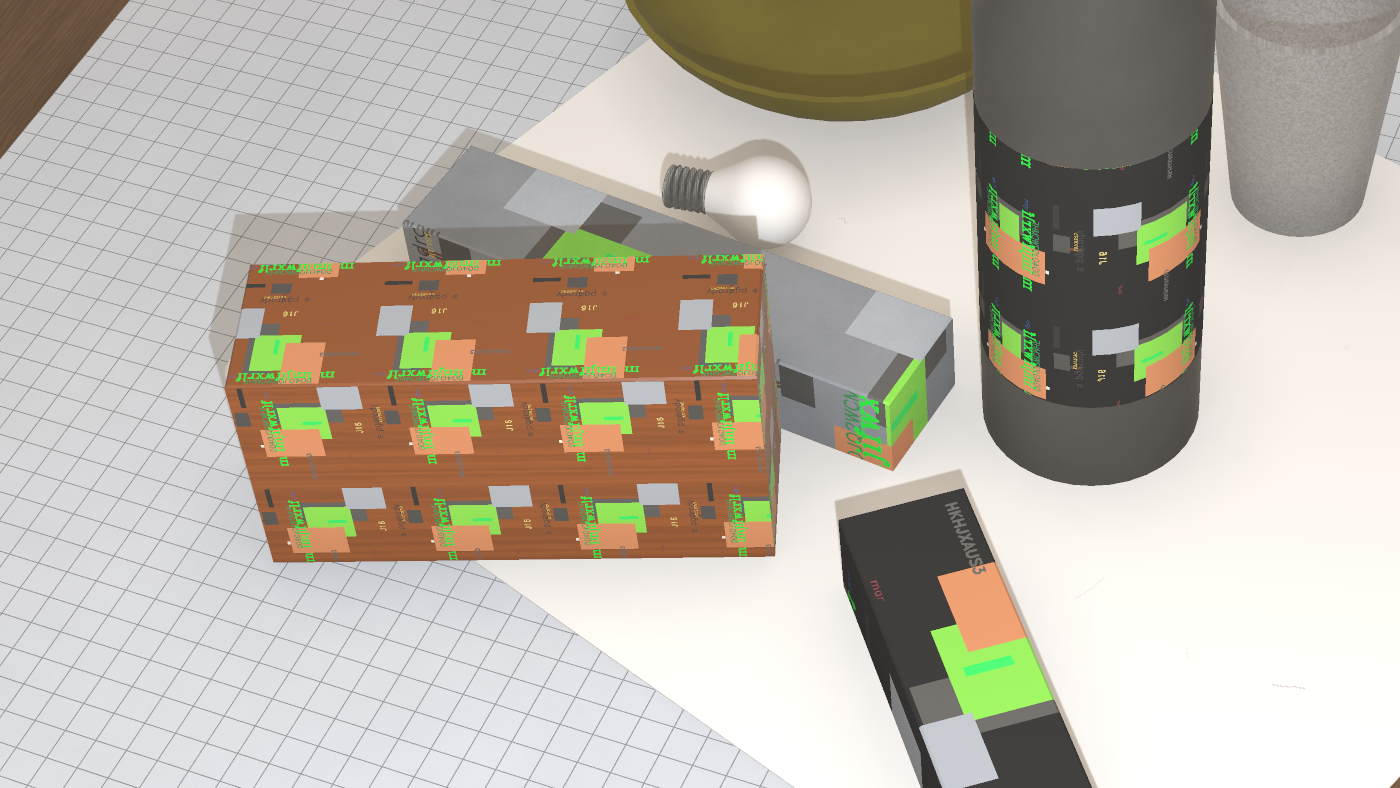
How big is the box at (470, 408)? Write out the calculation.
Physical size ≈ 18.4 cm
Edge pixels: (231, 412), (778, 405)
Apparent size = sqrt((778 - 231)^2 + (412 - 405)^2) = 547 px
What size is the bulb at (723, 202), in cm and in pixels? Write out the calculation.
Physical size ≈ 5.7 cm
Edge pixels: (663, 202), (811, 202)
Apparent size = 811 - 663 = 148 px
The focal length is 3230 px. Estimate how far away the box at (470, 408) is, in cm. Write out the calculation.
Depth = focal length * physical size / apparent size = 3230 * 18.4 / 547 = 108.7 cm
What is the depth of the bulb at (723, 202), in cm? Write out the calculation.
Depth = focal length * physical size / apparent size = 3230 * 5.7 / 148 = 124.4 cm
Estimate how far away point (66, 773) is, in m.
1.067
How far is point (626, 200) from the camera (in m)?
1.230
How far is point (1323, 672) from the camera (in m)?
1.052
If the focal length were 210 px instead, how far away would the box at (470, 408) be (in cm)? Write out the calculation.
Depth = focal length * physical size / apparent size = 210 * 18.4 / 547 = 7.1 cm
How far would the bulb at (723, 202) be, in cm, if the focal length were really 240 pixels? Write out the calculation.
Depth = focal length * physical size / apparent size = 240 * 5.7 / 148 = 9.2 cm
